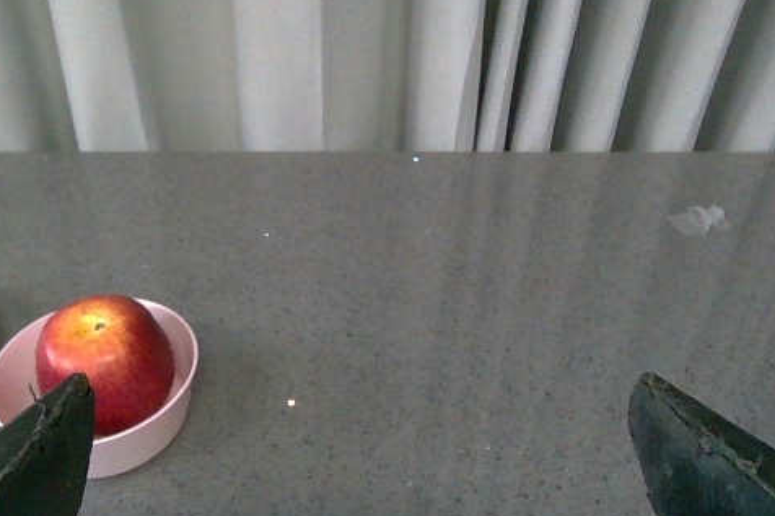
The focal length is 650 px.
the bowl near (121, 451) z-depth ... 0.344 metres.
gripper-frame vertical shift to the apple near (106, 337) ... Down: 0.147 metres.
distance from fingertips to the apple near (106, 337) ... 0.275 metres.
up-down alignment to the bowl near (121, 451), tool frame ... Down: 0.197 metres.
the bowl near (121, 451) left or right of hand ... Left.
